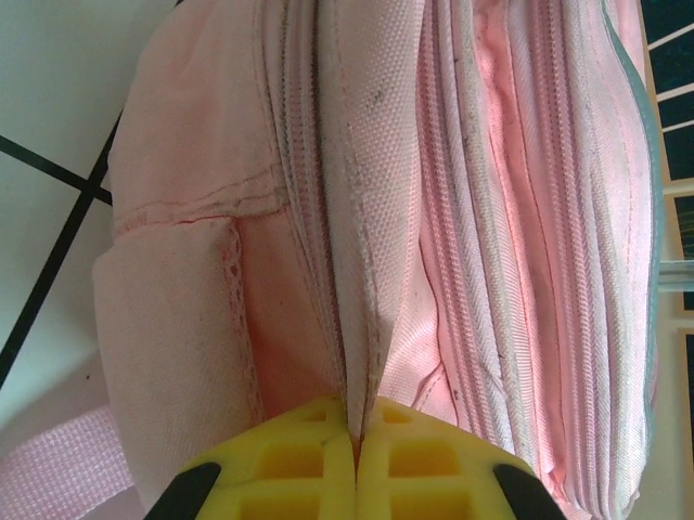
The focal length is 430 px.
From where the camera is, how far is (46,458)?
0.117 meters

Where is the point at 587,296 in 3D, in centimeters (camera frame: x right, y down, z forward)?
(6.0, 0.8, 10.6)

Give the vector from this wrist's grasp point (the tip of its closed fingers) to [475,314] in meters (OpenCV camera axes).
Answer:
(0.029, -0.022, 0.007)

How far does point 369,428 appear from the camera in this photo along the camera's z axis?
0.075 metres

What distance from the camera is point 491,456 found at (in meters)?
0.066

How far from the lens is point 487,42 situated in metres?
0.097

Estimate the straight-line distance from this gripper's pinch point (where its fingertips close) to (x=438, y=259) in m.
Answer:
0.040

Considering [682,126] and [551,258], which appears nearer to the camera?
[551,258]

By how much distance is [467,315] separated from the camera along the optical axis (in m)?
0.101

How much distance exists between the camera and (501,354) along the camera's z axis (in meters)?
0.105

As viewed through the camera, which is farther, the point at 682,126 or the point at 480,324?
the point at 682,126

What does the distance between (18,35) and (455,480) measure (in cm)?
15.6

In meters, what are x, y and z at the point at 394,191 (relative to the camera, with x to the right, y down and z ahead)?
(0.008, -0.012, 0.071)

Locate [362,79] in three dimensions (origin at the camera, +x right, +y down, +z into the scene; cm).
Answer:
(0.3, -2.9, 6.8)

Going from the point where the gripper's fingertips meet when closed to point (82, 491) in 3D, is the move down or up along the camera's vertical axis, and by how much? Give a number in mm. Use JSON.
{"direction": "down", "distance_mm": 32}

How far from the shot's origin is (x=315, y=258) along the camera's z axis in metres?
0.076

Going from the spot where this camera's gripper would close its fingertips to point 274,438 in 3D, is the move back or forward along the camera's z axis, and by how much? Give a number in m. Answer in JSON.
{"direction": "back", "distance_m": 0.022}

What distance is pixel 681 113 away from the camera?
460 millimetres

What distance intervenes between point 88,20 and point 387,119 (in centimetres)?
12.2

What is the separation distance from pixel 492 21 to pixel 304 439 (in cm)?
9.6

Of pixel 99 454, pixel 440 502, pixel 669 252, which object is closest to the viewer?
pixel 440 502

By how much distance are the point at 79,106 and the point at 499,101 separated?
123mm

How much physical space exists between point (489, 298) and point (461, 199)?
0.025 meters

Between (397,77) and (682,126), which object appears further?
(682,126)

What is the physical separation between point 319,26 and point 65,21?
0.349 feet

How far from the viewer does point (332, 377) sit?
8.6 centimetres

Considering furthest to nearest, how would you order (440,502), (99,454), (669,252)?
(669,252)
(99,454)
(440,502)
